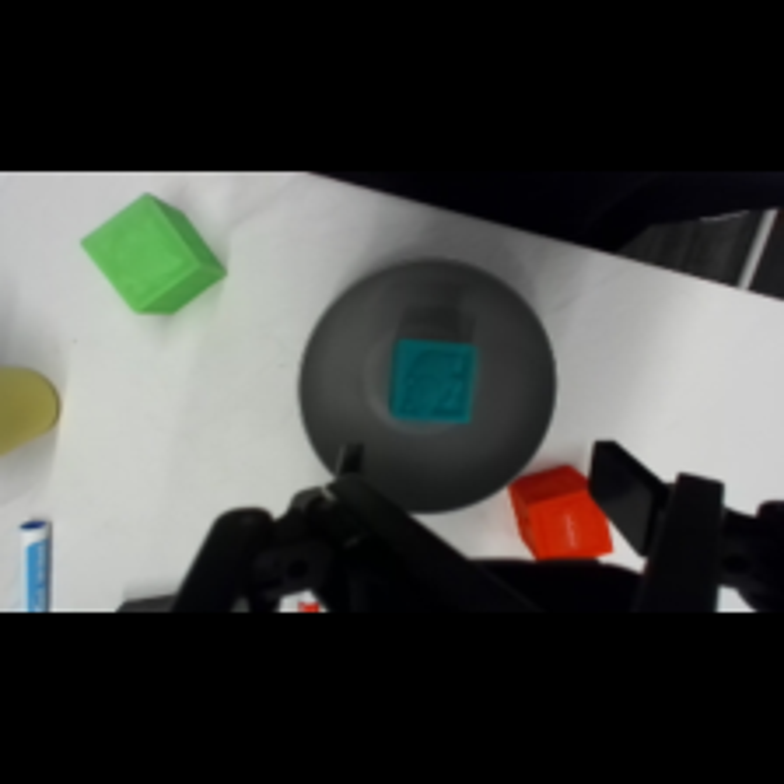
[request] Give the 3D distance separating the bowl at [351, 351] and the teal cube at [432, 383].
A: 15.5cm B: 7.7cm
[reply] B
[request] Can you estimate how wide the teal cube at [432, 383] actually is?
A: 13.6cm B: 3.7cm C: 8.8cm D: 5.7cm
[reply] D
